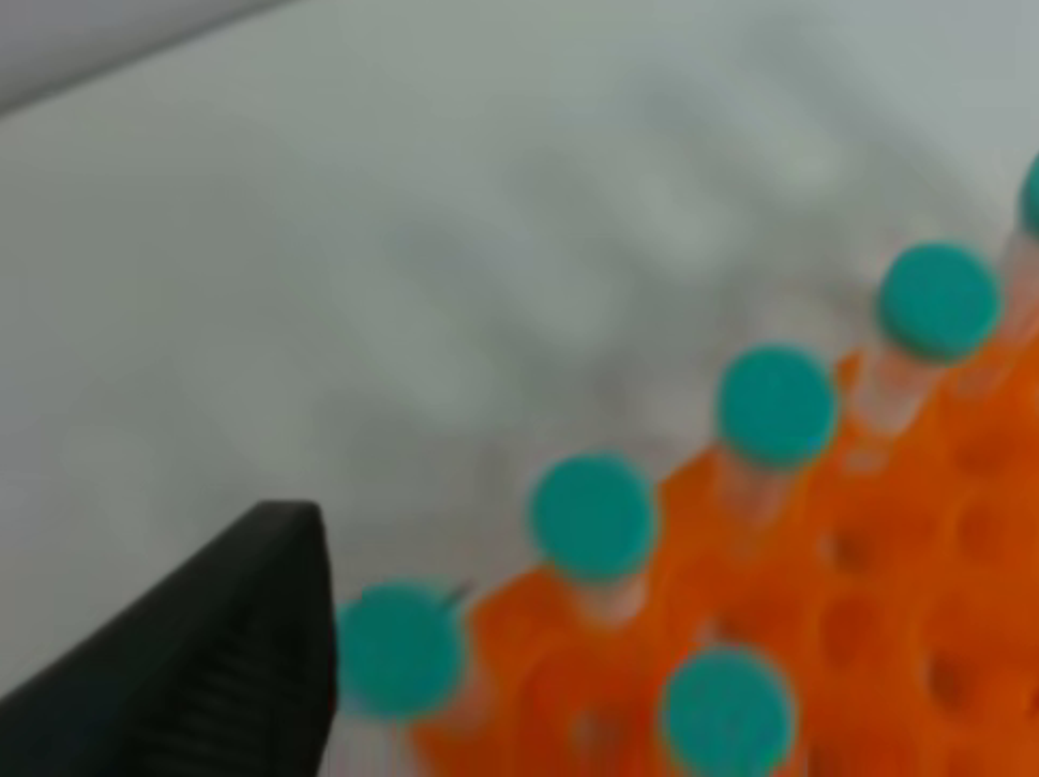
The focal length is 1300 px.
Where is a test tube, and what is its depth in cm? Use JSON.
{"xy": [592, 510], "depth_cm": 21.7}
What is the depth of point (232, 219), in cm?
36.6
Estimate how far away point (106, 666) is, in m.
0.09
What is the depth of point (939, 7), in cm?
42.0
